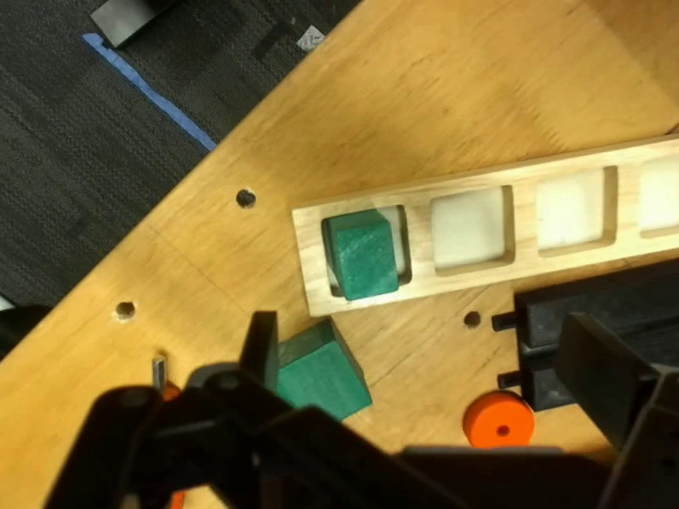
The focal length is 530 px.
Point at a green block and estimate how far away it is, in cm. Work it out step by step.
Location: (356, 232)
Edges: (353, 213), (369, 296)
Apparent size = sqrt((369 - 353)^2 + (296 - 213)^2) = 85 px
Actual size ≈ 3.7 cm
Distance from the camera = focal length * actual size / apparent size = 530 * 3.7 / 85 = 23.1 cm
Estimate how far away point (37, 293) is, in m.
1.15
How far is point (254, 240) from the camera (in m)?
0.25
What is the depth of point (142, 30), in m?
1.01
